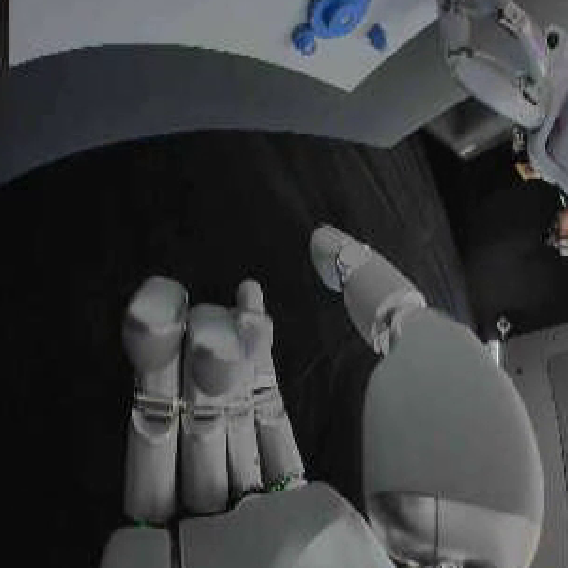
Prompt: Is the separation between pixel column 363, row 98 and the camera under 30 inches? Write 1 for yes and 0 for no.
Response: 1

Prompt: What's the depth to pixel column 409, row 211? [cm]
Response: 162.9

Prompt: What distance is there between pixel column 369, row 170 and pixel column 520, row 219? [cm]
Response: 242.3

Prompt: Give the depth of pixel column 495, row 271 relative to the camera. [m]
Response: 2.451

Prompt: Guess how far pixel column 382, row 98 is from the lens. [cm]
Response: 42.2

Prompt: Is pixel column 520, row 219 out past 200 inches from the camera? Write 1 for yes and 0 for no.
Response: 0

